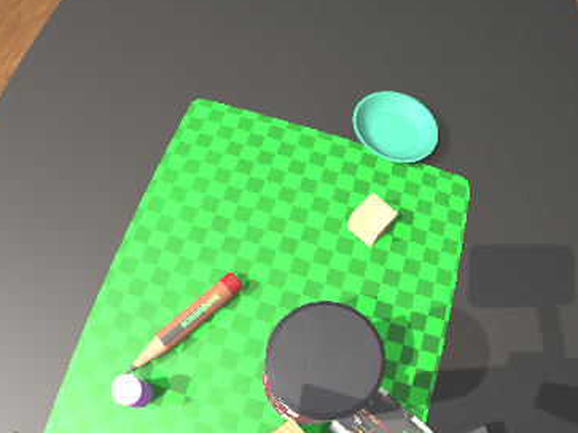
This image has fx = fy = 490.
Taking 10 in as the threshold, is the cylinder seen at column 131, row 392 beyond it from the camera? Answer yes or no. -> yes
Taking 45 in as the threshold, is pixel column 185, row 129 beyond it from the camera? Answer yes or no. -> no
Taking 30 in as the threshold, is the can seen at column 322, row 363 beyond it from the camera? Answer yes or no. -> no
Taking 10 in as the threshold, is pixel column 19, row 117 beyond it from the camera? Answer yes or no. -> yes
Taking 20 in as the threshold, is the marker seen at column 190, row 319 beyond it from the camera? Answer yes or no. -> no
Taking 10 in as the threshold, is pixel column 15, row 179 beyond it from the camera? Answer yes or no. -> yes
